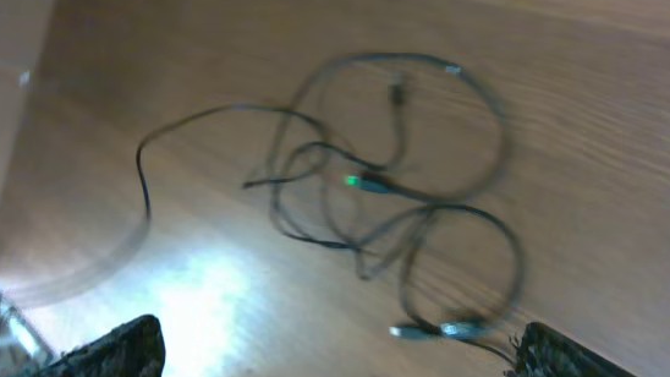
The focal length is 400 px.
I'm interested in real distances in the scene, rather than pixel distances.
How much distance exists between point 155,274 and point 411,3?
461mm

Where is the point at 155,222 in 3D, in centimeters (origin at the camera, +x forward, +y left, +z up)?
(54.6, 24.4, -4.6)

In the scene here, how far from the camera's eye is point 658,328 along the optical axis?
0.282 meters

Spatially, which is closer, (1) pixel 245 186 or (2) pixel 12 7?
(1) pixel 245 186

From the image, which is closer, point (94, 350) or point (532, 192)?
point (94, 350)

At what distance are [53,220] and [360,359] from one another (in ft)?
1.889

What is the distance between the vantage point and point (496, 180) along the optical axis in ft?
1.123

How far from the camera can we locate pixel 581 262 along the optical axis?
30.8 cm

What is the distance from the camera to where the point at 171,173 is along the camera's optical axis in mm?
537

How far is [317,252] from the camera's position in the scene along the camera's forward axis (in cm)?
42.3

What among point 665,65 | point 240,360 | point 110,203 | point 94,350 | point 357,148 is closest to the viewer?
point 94,350

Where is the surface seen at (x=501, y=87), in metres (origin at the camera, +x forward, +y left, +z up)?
(0.346, -0.147, 0.089)

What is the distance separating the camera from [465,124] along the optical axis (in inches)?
14.13

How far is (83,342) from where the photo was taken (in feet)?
1.989

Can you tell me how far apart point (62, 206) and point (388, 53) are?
58.3 cm

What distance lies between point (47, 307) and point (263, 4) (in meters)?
0.600

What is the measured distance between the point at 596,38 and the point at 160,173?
0.516m

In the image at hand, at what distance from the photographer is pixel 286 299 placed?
0.438m

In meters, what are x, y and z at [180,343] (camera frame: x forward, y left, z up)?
(0.511, 0.199, -0.199)

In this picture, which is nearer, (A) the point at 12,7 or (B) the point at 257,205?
(B) the point at 257,205

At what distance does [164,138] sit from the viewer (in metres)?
0.548

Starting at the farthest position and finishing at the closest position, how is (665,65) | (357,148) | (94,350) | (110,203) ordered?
(110,203)
(357,148)
(665,65)
(94,350)

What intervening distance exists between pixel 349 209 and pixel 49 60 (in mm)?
639
